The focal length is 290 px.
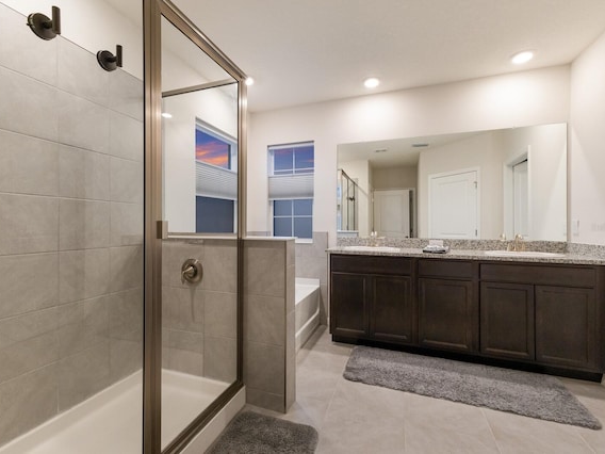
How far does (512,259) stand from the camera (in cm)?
243

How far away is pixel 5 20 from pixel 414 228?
335cm

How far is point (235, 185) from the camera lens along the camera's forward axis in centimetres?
197

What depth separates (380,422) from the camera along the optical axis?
69.8 inches

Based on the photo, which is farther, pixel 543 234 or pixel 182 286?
pixel 543 234

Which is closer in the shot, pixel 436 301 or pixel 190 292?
pixel 190 292

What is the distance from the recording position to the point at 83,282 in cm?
168

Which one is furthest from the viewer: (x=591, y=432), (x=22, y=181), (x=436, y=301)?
(x=436, y=301)

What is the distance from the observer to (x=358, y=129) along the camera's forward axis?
10.9 feet

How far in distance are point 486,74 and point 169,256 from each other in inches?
127

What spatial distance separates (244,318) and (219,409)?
51cm

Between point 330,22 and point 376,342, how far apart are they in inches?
107

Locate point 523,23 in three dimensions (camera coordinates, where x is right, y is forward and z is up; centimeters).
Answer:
(157, 215, 145)

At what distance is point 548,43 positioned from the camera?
239 centimetres

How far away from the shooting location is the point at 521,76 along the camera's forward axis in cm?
281

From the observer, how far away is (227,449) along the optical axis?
1495 millimetres

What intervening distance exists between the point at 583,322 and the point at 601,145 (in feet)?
4.39

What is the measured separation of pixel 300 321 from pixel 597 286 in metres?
2.32

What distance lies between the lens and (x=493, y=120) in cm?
291

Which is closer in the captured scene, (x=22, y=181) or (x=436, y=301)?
(x=22, y=181)

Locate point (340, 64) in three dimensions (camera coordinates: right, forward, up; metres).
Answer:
(0.34, 2.68, 1.48)

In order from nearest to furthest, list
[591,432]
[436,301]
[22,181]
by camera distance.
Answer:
[22,181]
[591,432]
[436,301]

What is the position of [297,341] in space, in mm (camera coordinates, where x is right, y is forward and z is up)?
(-51, 2707, -1061)
